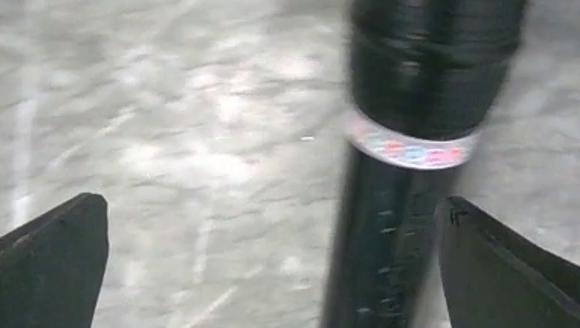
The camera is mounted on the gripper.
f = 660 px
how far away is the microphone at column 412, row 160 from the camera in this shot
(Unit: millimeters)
about 171 millimeters
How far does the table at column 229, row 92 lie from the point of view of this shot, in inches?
about 9 inches
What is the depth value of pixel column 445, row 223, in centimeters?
about 14 centimeters
